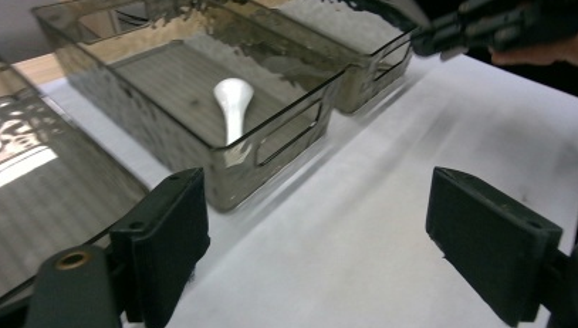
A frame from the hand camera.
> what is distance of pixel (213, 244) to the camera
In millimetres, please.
231 mm
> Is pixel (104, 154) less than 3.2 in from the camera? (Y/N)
N
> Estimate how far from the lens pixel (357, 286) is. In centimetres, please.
22.2 cm
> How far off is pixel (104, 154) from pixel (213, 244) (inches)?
3.8 in
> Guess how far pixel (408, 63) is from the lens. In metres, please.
0.416 m
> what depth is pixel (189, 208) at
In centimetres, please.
8.4 cm
